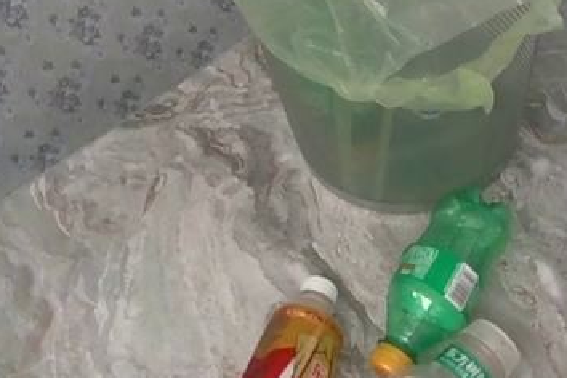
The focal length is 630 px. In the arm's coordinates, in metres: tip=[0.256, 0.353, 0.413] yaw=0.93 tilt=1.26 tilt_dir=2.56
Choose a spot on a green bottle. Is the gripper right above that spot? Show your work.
Green bottle: at (436, 285)
Where the gripper would land: below the image
Error right in the image ≈ 0.050 m
Error up in the image ≈ 0.192 m
Image right, in the arm's axes = (cos(yaw), sin(yaw)) = (cos(0.93), sin(0.93)) = (0.598, 0.802)
Image up, in the arm's axes = (-sin(yaw), cos(yaw)) = (-0.802, 0.598)
Move = error right × image right + error up × image up = 0.050 × (0.598, 0.802) + 0.192 × (-0.802, 0.598) = (-0.124, 0.155) m
Goal = tip + move = (0.256, 0.353) + (-0.124, 0.155) = (0.132, 0.508) m
Length of the move = √((-0.124)² + 0.155²) = 0.198 m
Lined up (within 0.02 m)? 0.198 ≥ 0.02, so no
